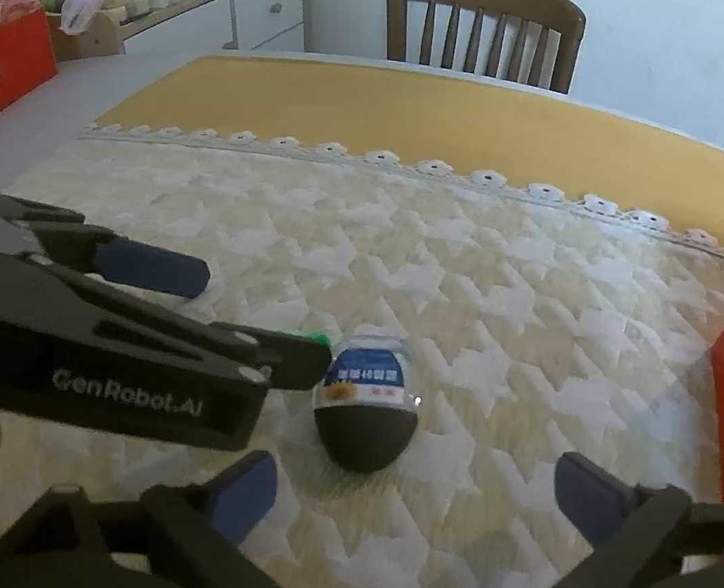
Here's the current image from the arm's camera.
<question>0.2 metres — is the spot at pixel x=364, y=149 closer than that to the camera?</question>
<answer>Nope.</answer>
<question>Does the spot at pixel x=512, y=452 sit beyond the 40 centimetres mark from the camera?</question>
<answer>Nope.</answer>
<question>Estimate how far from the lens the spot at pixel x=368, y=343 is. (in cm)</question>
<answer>19.0</answer>
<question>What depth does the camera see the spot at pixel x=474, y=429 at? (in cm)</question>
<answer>18.0</answer>
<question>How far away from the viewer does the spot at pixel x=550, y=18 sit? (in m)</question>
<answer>0.784</answer>
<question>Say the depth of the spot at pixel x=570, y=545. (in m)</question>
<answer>0.145</answer>
